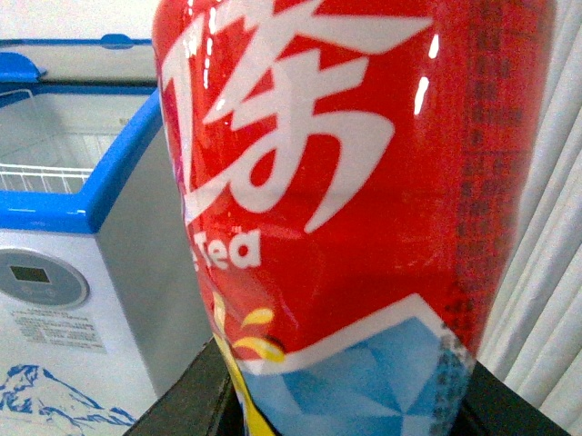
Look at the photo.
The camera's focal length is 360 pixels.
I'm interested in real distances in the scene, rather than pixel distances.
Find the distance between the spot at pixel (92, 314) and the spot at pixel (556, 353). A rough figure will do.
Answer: ~49 centimeters
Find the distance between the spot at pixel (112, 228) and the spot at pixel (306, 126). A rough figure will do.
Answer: ~33 centimeters
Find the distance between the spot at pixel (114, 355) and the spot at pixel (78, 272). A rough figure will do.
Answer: ~13 centimeters
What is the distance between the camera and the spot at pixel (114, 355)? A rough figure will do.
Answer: ~41 centimeters
